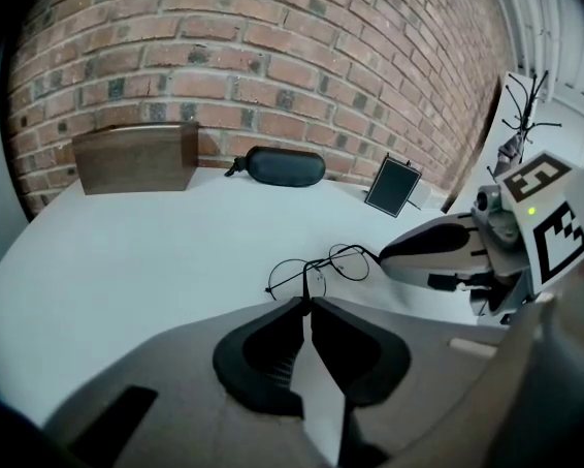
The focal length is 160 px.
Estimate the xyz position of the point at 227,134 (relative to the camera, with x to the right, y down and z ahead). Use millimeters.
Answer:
(-140, -205, 282)

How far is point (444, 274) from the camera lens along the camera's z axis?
0.090 metres

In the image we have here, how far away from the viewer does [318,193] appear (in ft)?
1.056

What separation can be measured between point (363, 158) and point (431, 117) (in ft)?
1.243

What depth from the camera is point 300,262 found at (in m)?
0.171

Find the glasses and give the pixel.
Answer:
[350,263]

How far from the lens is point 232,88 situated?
222 millimetres

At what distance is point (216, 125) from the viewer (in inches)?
10.30

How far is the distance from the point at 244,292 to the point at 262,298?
0.017 meters

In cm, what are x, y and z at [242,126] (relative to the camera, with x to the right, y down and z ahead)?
(-10.7, -22.3, 28.0)

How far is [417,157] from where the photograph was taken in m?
0.483

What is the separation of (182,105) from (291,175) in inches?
10.31

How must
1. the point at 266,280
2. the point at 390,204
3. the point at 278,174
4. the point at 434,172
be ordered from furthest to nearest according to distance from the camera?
the point at 434,172, the point at 390,204, the point at 278,174, the point at 266,280

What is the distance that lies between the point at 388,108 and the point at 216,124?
1.526ft

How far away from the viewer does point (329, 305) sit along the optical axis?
3.73 inches

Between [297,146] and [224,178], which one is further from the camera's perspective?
[297,146]

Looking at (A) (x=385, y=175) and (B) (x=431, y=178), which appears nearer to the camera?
(A) (x=385, y=175)

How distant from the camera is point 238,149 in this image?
31.0 cm
